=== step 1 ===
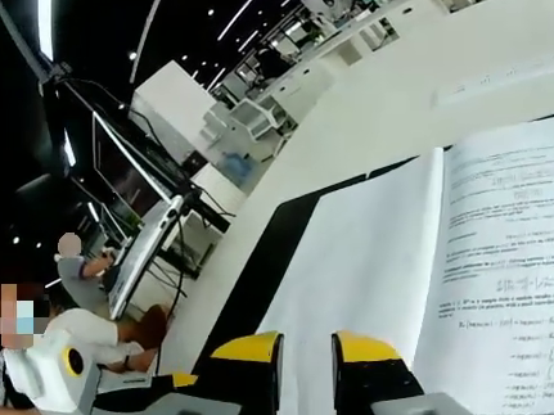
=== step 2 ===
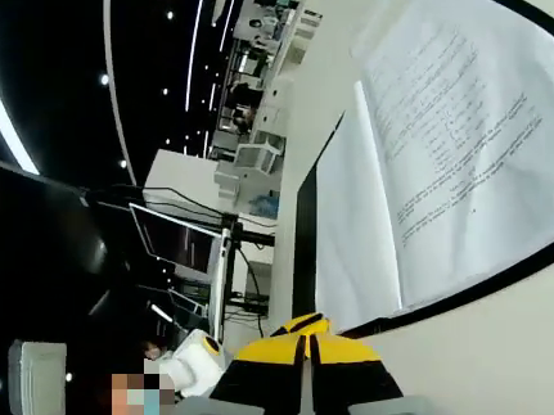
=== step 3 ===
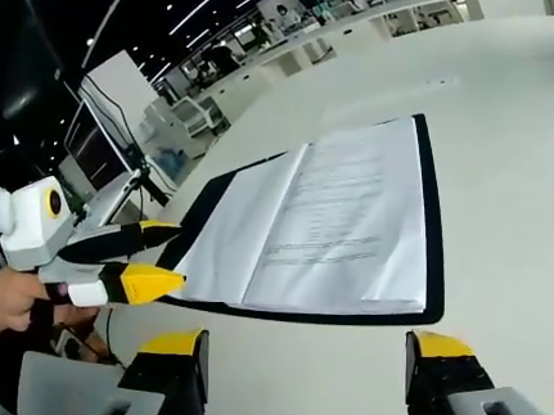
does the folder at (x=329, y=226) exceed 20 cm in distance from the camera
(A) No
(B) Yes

(B) Yes

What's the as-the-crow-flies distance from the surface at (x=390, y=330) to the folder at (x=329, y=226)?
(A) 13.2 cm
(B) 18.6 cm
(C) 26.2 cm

(A) 13.2 cm

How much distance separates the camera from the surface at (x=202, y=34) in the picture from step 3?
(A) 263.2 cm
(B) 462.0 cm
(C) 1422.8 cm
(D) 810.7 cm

(B) 462.0 cm

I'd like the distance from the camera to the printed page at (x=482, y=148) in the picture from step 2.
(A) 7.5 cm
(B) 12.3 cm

(B) 12.3 cm

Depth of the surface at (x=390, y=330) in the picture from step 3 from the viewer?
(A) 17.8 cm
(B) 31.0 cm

(A) 17.8 cm

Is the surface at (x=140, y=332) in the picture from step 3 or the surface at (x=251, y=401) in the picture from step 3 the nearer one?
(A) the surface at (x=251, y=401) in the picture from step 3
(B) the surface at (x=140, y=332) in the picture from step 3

(A) the surface at (x=251, y=401) in the picture from step 3

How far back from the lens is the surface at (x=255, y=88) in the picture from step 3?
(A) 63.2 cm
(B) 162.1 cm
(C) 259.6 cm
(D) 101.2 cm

(C) 259.6 cm

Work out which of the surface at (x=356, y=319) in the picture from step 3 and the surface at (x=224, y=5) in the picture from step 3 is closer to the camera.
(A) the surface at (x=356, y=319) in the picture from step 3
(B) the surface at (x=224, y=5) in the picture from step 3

(A) the surface at (x=356, y=319) in the picture from step 3

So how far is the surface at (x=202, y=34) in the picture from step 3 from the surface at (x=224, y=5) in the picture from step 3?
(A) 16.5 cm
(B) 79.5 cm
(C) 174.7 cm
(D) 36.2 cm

(B) 79.5 cm

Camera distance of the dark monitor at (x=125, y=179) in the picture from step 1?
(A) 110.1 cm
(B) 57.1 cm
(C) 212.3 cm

(B) 57.1 cm

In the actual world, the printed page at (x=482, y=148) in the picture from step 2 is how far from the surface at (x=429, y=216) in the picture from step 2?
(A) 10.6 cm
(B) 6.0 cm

(B) 6.0 cm

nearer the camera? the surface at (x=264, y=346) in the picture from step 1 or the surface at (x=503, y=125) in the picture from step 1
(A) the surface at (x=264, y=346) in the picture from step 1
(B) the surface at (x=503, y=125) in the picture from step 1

(A) the surface at (x=264, y=346) in the picture from step 1

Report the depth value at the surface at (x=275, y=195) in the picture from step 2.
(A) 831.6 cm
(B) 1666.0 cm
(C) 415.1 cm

(C) 415.1 cm

